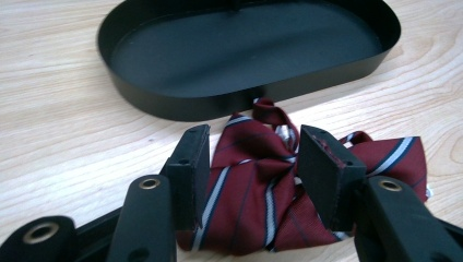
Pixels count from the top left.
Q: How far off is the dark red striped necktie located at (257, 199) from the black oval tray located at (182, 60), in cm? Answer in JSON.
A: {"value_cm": 15.0}
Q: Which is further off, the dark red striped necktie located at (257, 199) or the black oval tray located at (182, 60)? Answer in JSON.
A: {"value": "black oval tray"}
